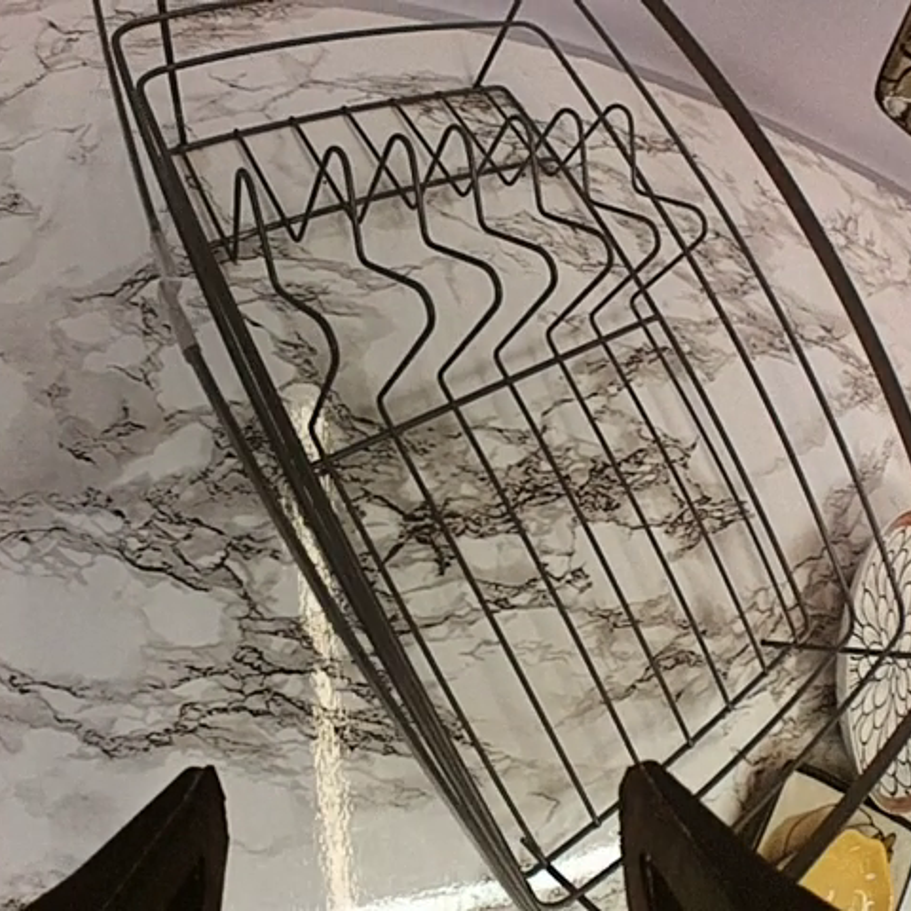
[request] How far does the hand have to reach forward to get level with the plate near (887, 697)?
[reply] 18.2 cm.
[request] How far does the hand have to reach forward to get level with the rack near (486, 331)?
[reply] 23.8 cm.
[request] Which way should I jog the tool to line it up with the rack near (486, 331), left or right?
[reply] Right.
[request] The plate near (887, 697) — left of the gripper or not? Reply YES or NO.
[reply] NO.
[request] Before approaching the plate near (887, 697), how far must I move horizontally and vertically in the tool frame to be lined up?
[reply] Right by 31.8 cm, then down by 19.1 cm.
